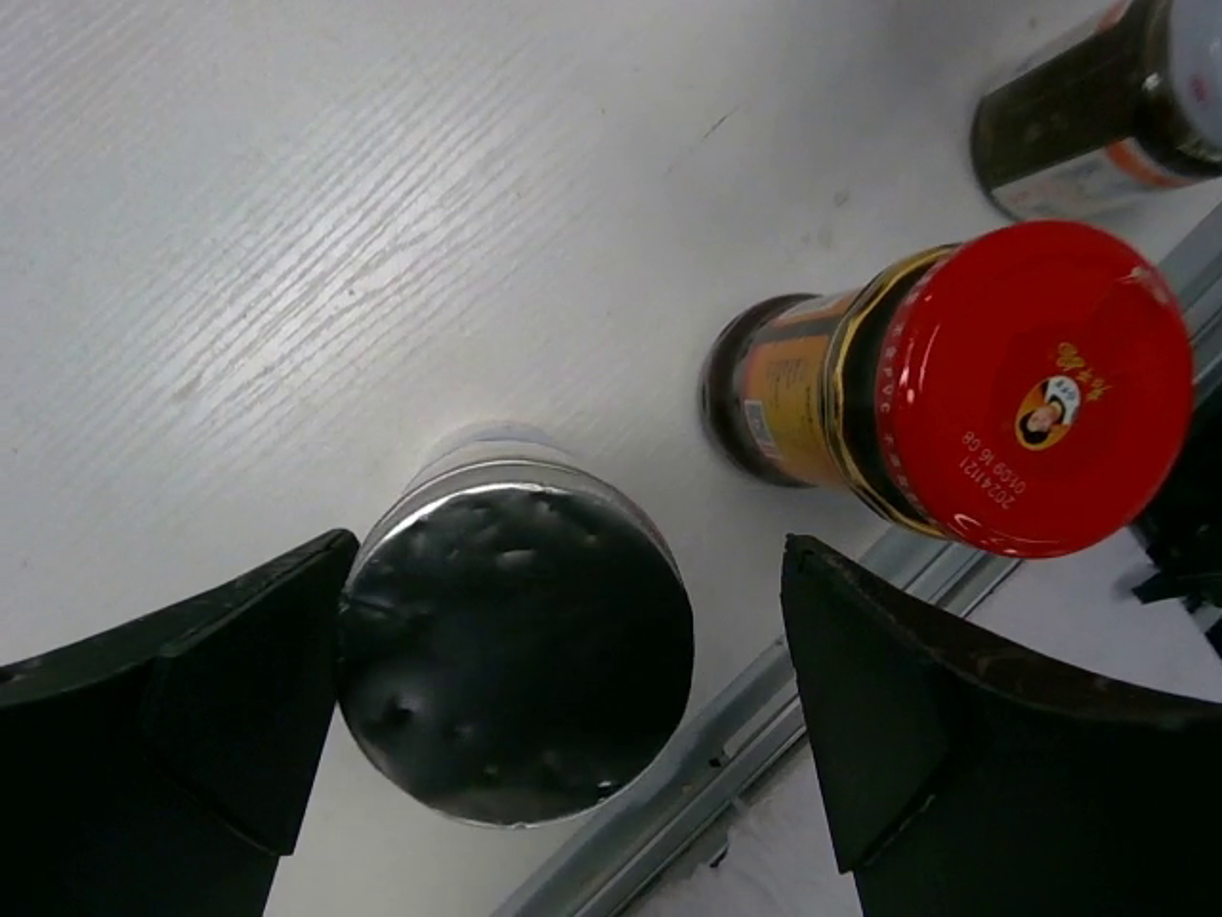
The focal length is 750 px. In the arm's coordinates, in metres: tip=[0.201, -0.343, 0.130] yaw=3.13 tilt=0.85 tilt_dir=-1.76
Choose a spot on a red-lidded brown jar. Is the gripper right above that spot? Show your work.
Red-lidded brown jar: at (995, 392)
Going straight down, the gripper lands at: (569, 550)
Gap right in the image ≈ 0.077 m
Gap up in the image ≈ 0.031 m
Image right, in the arm's axes = (cos(yaw), sin(yaw)) = (cos(3.13), sin(3.13)) = (-1.000, 0.012)
Image up, in the arm's axes = (-sin(yaw), cos(yaw)) = (-0.012, -1.000)
Move = gap right · image right + gap up · image up = 0.077 · (-1.000, 0.012) + 0.031 · (-0.012, -1.000) = (-0.077, -0.030) m
Target = tip + move = (0.201, -0.343) + (-0.077, -0.030) = (0.124, -0.373) m
Length of the move = √((-0.077)² + (-0.030)²) = 0.083 m
Lined up (within 0.02 m)? 0.083 ≥ 0.02, so no
